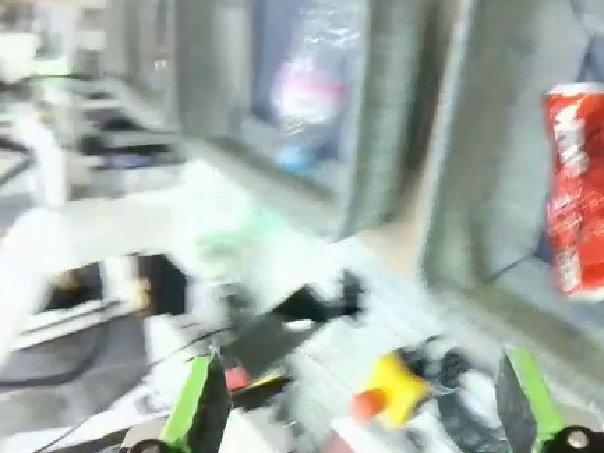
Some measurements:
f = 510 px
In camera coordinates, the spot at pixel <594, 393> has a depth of 23cm.
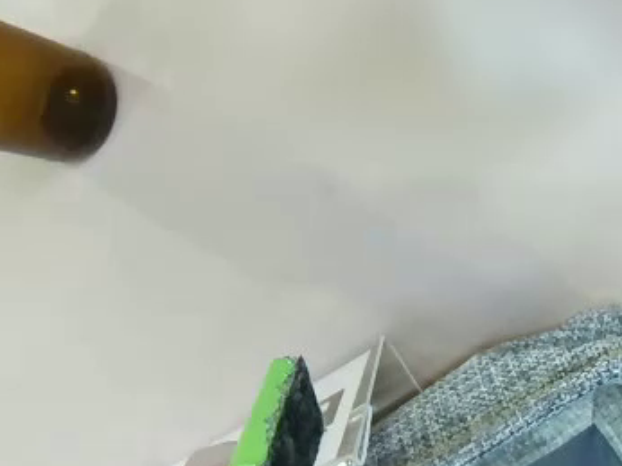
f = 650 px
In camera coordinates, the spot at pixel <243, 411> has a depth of 27cm.
